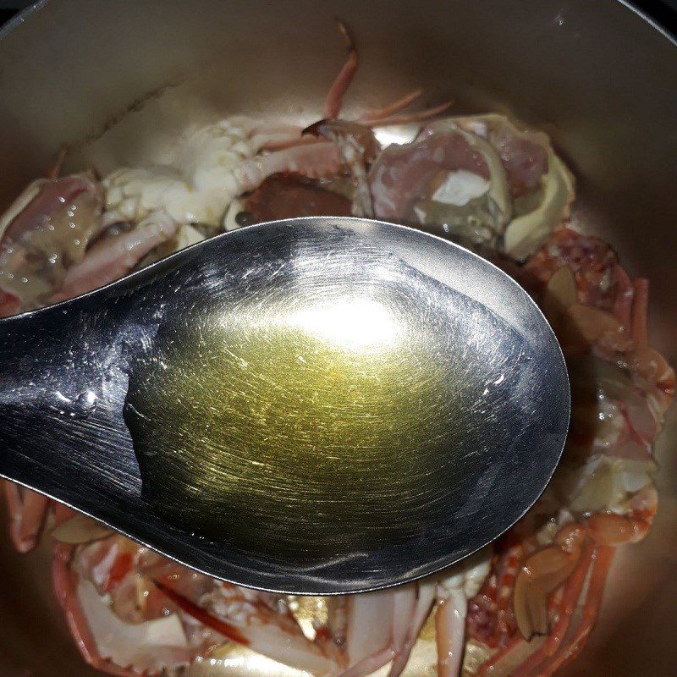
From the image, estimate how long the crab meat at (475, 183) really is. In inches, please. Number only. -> 2.4
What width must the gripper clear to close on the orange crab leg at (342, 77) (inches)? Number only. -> 0.2
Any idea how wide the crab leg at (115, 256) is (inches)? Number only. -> 0.5
